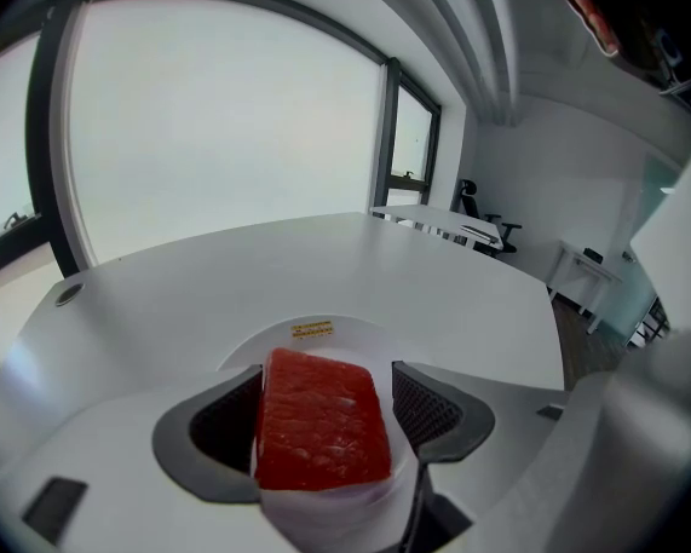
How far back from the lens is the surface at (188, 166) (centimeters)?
47.5 cm
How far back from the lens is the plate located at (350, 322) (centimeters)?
15.9 cm
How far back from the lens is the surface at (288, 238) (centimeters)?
37.7 cm
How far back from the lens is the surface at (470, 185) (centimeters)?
183.0 cm
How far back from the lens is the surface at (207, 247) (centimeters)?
30.9 cm
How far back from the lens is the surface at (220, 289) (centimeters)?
20.5 cm
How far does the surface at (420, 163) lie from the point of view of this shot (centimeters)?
158.8 cm
